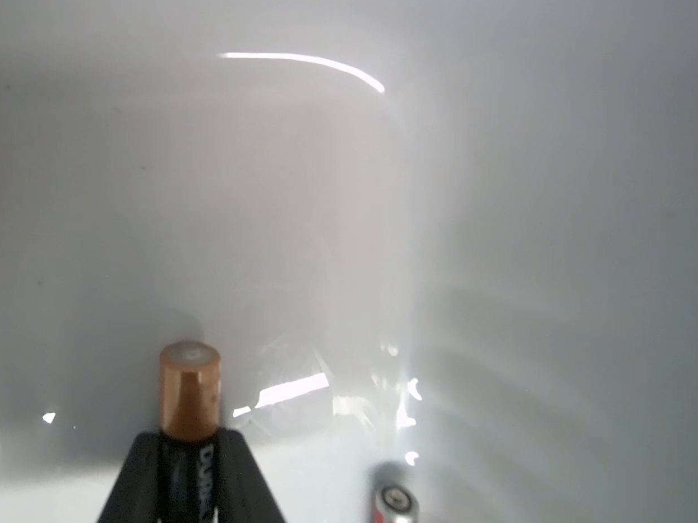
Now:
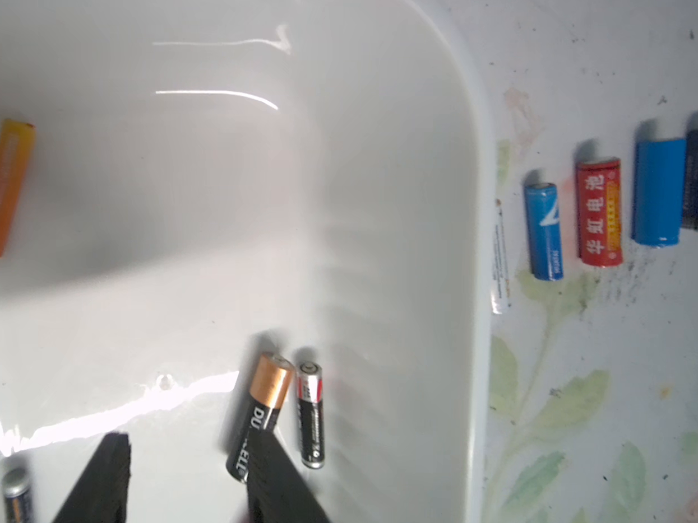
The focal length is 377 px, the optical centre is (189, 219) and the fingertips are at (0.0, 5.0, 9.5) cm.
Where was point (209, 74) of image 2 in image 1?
[254, 24]
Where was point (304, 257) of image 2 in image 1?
[406, 332]
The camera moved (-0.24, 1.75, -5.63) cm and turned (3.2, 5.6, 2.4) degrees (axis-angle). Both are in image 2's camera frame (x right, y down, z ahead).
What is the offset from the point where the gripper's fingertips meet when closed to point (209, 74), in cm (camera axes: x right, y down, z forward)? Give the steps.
Same point in image 1: (254, 24)
Lens distortion: small, but non-square pixels can throw off triangulation
Estimated depth ≈ 13.6 cm
Right of the camera ≈ 0.8 cm
Down from the camera ≈ -4.9 cm
From the fingertips = (right, down, depth) - fingertips = (0.8, -4.9, 13.6) - (0.0, 5.0, 9.5) = (0.8, -9.9, 4.1) cm
Would the fingertips close on that exact spot? no
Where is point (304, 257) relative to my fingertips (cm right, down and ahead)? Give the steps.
Same point in image 1: (406, 332)
Lens distortion: small
With the camera's turn undone = (406, 332) rotated by (-3.2, -5.6, -2.4) degrees = (367, 341)
Shift in y = 341 - 257 = 84 px
Pixels from centre = 341 - 219 = 122 px
Depth = (focal length × move down - pixels from centre × move ahead) / shift = (377 × 1.75 - 122 × (-5.63)) / 84 = (659.75 - (-686.86)) / 84 = 1346.61 / 84 = 16.0 cm
Right of the camera = (x - centre x) × depth / focal length = (304 - 189) × 16.0 / 377 = 4.9 cm
Down from the camera = (y - centre y) × depth / focal length = (257 - 219) × 16.0 / 377 = 1.6 cm
From the fingertips = (right, down, depth) - fingertips = (4.9, 1.6, 16.0) - (0.0, 5.0, 9.5) = (4.9, -3.4, 6.5) cm
Would the fingertips close on that exact spot? no
